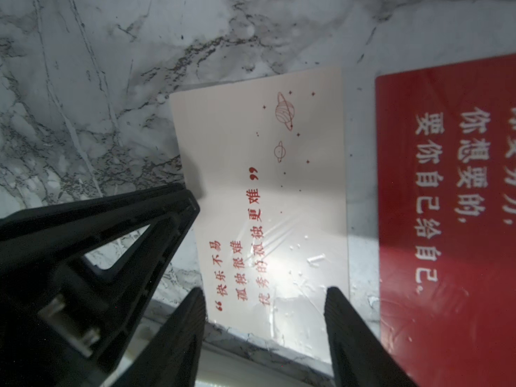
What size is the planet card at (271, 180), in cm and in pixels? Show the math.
Actual span ≈ 14.9 cm
Endpoints: (254, 79), (300, 352)
Span in pixels = √((300 - 254)² + (352 - 79)²) = 277 px
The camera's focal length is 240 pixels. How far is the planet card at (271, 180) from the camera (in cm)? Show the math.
Depth = focal length × actual span / span in pixels = 240 × 14.9 / 277 = 12.9 cm
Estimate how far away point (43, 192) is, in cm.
21.4
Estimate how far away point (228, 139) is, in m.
0.132
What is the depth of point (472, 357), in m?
0.105
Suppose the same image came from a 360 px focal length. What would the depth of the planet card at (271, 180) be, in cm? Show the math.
Depth = focal length × actual span / span in pixels = 360 × 14.9 / 277 = 19.4 cm
